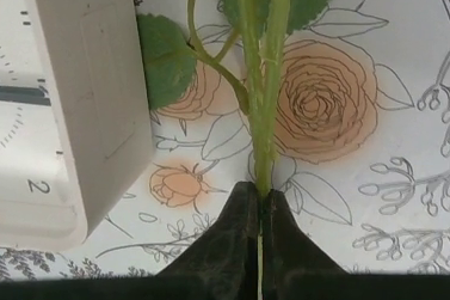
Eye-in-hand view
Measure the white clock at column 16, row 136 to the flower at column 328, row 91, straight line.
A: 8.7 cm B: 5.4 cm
A

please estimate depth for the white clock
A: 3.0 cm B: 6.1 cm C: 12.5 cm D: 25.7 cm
C

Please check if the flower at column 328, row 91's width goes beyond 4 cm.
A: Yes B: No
B

